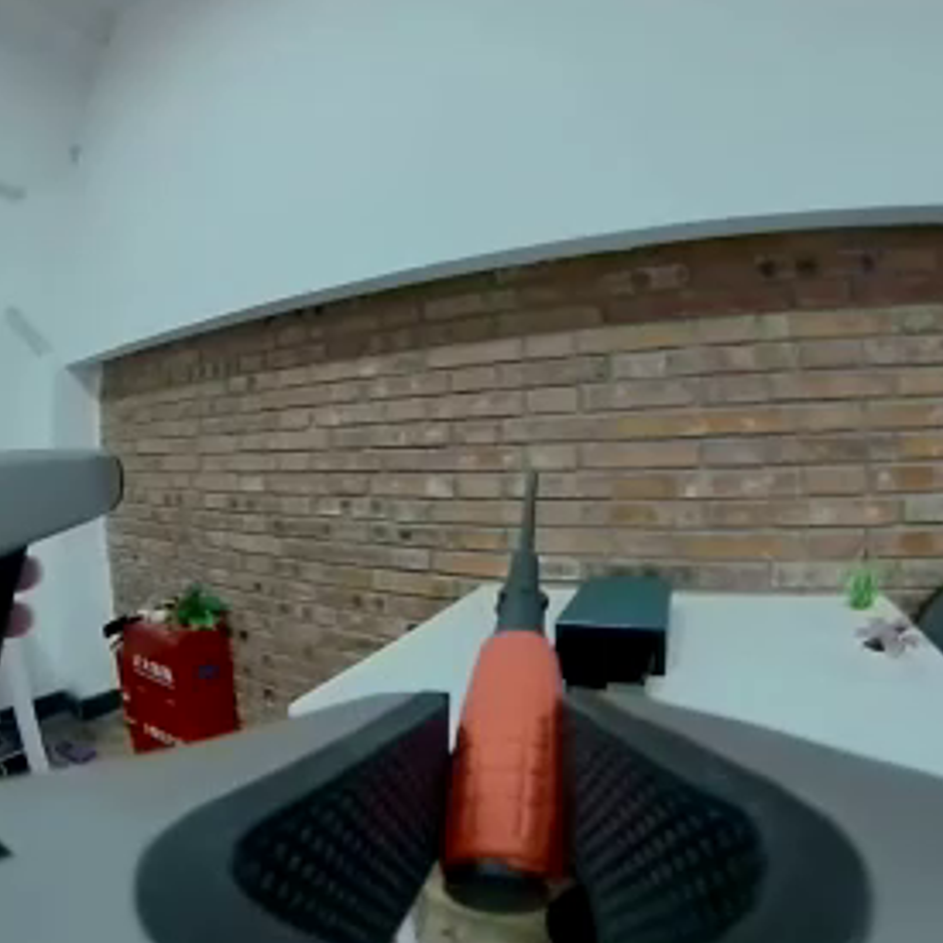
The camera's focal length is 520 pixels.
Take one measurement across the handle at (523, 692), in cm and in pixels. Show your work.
Actual size ~ 2.1 cm
Endpoints: (467, 691), (560, 693)
Size in the image = sqrt((560 - 467)**2 + (693 - 691)**2) = 93 px
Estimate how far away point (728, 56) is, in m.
0.771
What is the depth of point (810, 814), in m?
0.054
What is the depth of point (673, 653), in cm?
67.7
